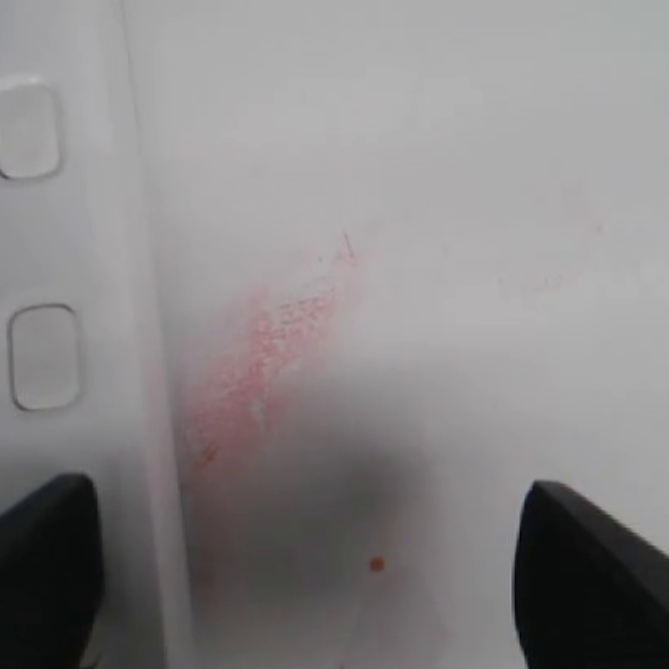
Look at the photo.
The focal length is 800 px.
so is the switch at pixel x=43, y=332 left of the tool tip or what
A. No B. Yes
B. Yes
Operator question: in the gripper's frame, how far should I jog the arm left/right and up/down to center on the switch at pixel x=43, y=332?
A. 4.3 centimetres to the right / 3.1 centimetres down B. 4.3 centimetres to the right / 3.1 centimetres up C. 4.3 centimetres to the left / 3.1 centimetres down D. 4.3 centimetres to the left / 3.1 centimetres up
D. 4.3 centimetres to the left / 3.1 centimetres up
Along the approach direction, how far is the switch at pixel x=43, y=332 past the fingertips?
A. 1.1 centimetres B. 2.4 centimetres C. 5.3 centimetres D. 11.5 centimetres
B. 2.4 centimetres
